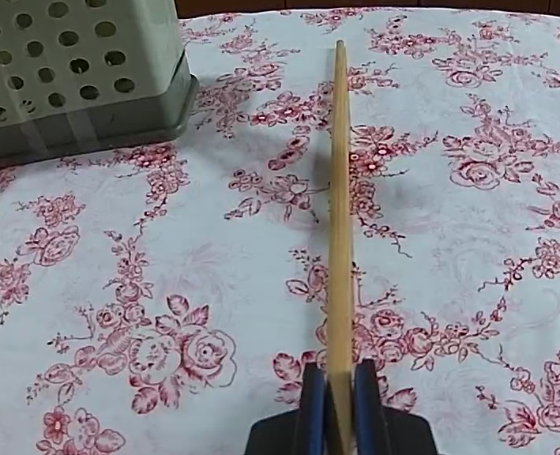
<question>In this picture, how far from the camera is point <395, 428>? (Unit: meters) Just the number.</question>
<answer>0.090</answer>
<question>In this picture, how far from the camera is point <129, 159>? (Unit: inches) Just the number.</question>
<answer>8.5</answer>
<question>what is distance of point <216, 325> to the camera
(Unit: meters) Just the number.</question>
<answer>0.147</answer>
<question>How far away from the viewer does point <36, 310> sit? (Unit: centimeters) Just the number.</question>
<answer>15.9</answer>
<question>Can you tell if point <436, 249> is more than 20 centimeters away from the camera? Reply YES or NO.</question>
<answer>NO.</answer>
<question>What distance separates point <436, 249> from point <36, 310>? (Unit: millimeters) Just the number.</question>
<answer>143</answer>
